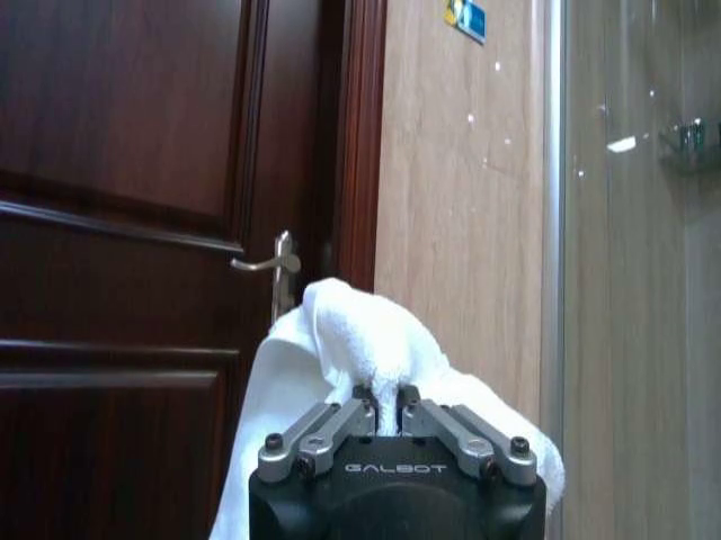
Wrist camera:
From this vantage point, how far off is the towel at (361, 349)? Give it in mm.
211
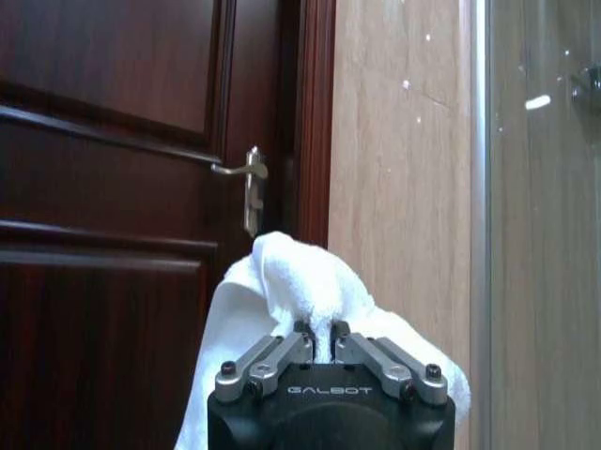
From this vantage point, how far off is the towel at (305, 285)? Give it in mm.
212
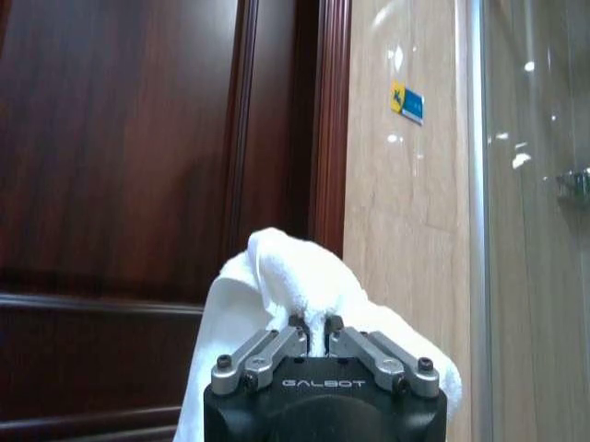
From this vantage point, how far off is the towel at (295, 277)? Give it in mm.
219
